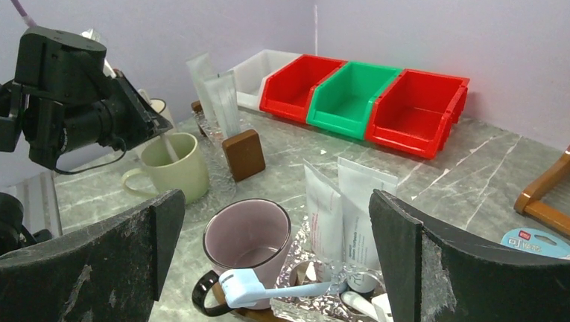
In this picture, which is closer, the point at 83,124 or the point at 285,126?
the point at 83,124

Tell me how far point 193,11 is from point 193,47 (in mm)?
75

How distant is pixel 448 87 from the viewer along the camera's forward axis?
1.909 feet

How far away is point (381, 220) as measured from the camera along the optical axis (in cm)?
13.0

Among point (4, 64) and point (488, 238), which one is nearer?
point (488, 238)

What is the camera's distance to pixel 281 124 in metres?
0.681

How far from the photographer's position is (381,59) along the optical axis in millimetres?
740

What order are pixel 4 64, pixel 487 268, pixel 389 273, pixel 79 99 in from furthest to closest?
pixel 4 64
pixel 79 99
pixel 389 273
pixel 487 268

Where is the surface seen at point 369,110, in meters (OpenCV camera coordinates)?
(0.144, -0.087, 0.552)

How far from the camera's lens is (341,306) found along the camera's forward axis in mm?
261

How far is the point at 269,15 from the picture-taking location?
78.8 centimetres

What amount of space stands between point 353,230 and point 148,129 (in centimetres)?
29.9

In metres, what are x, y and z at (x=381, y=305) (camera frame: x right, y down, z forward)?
(0.055, 0.083, 0.185)

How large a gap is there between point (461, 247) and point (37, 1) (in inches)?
27.76

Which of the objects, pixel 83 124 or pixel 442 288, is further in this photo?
pixel 83 124

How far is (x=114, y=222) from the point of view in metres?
0.101

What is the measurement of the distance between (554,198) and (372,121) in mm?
273

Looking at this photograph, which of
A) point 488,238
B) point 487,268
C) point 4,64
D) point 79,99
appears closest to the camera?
point 487,268

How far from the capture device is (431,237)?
0.087 metres

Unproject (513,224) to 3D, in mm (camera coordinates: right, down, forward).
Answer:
(298, 82, 414)

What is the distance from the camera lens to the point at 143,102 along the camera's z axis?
1.523 ft

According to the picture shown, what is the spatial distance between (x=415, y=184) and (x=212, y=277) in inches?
13.36

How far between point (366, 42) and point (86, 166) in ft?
2.207
